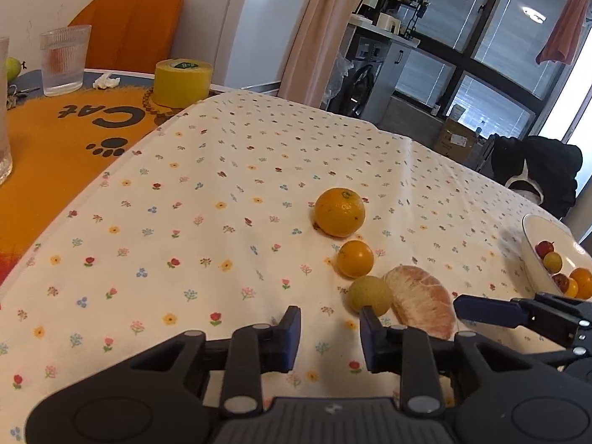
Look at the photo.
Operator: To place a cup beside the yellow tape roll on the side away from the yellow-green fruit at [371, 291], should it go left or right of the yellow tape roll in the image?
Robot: left
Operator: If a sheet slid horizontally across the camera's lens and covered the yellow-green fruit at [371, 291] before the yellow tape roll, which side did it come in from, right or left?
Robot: right
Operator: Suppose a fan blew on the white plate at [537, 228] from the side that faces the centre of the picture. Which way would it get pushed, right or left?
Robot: right
